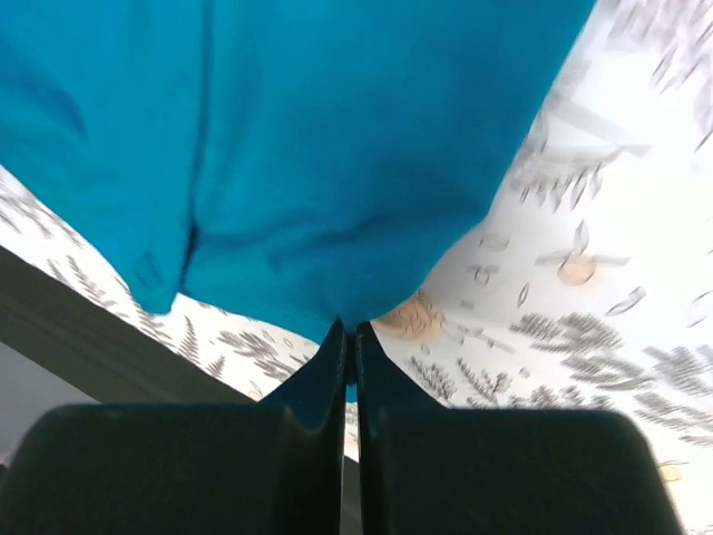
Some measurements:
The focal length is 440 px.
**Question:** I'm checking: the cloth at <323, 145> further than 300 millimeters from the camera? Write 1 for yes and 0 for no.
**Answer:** 0

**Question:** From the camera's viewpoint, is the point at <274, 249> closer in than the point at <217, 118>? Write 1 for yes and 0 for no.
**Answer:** 0

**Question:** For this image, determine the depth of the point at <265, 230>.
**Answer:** 156 millimeters

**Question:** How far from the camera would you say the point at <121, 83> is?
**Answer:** 144 millimeters

